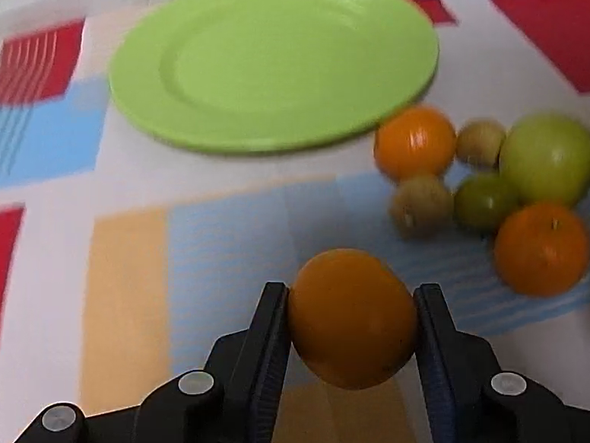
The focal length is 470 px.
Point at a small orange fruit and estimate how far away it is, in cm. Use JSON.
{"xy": [350, 307], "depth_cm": 9.9}
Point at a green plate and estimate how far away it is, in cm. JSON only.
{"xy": [261, 60], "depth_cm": 30.2}
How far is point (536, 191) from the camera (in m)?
0.195
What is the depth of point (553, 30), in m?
0.353
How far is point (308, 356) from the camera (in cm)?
10.0
